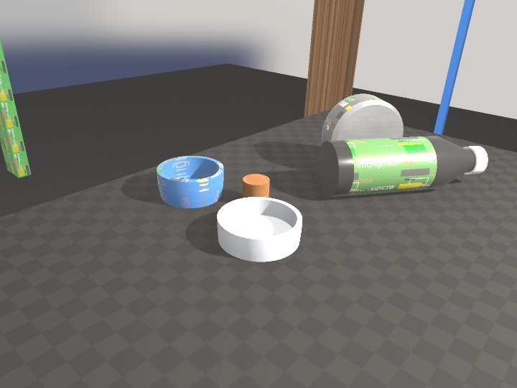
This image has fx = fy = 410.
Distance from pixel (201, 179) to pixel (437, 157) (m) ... 0.229
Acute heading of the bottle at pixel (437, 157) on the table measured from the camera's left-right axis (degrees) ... 13
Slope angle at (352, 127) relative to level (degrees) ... 90
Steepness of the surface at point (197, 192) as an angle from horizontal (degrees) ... 87
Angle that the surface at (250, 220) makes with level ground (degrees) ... 0
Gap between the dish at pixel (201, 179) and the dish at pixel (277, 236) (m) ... 0.035
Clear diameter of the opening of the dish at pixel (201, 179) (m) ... 0.055
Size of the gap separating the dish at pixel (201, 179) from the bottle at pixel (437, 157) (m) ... 0.100
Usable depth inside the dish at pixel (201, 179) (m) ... 0.023
